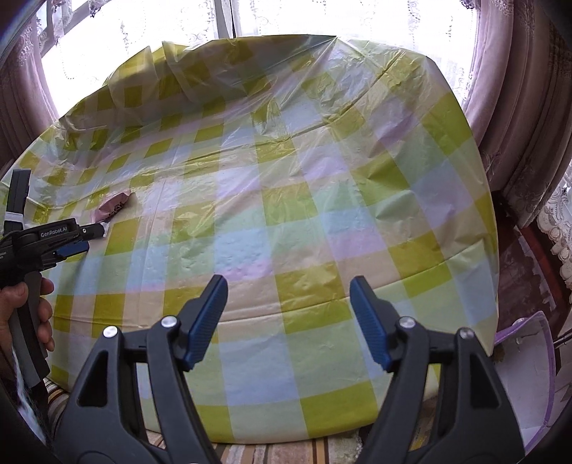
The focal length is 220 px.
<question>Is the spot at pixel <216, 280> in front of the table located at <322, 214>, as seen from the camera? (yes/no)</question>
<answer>yes</answer>
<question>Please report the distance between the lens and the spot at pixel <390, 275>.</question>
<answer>18.5 centimeters</answer>
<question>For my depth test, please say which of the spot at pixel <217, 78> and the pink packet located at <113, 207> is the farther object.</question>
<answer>the spot at pixel <217, 78></answer>
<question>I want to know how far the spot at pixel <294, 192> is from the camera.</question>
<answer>25.5 centimeters</answer>
